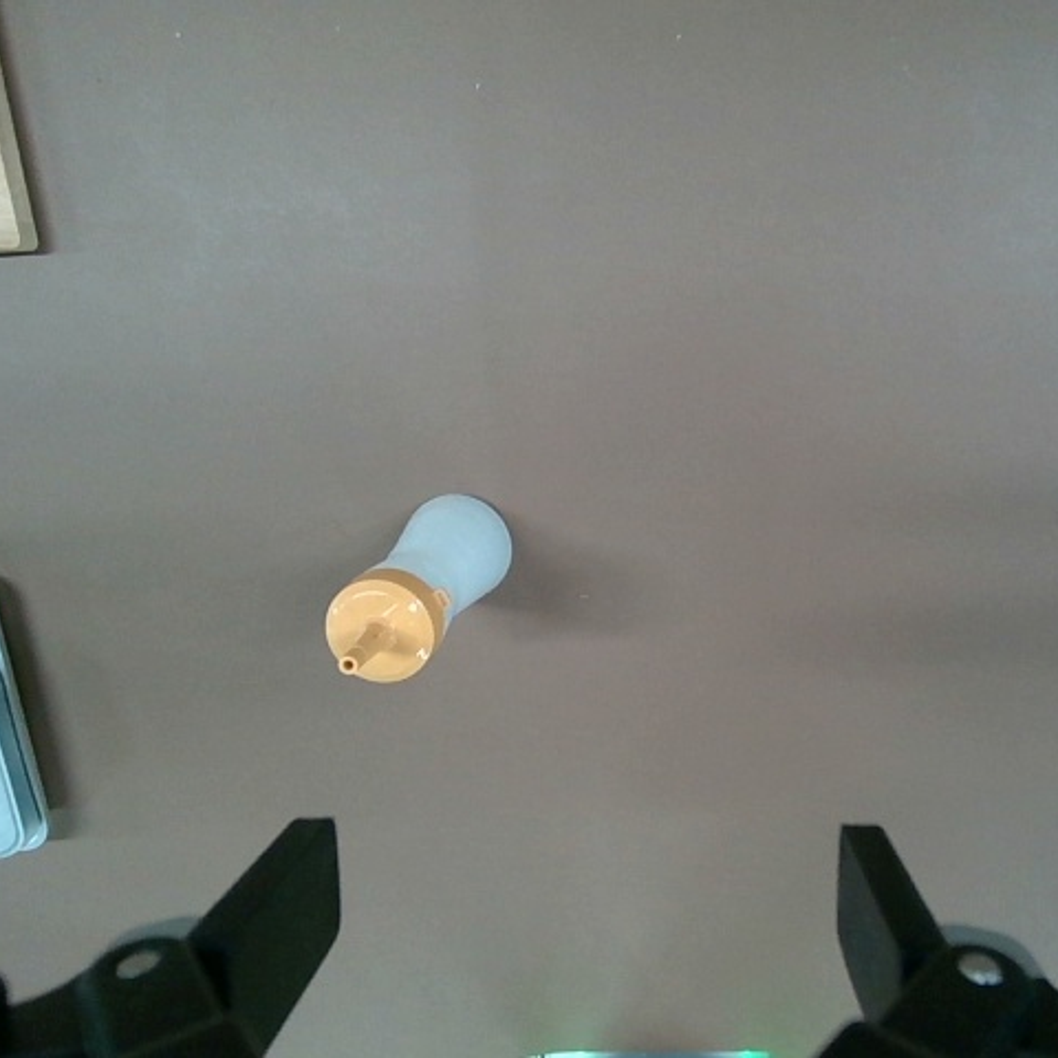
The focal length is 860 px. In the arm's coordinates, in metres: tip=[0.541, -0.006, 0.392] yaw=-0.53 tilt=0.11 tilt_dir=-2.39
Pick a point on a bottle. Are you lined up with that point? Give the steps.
Bottle: pixel (415, 591)
Going straight down, the gripper lands at: (647, 490)
Gap right in the picture ~ -0.106 m
Gap up in the picture ~ -0.021 m
Picture right, in the arm's axes = (cos(yaw), sin(yaw)) = (cos(-0.53), sin(-0.53)) = (0.863, -0.506)
Picture up, in the arm's axes = (-sin(yaw), cos(yaw)) = (0.506, 0.863)
Move = gap right * picture right + gap up * picture up = -0.106 * (0.863, -0.506) + (-0.021) * (0.506, 0.863) = (-0.102, 0.036) m
Target = tip + move = (0.541, -0.006) + (-0.102, 0.036) = (0.439, 0.030) m
Length of the move = sqrt((-0.102)**2 + 0.036**2) = 0.108 m
Lined up (within 0.02 m)? 0.108 >= 0.02, so no
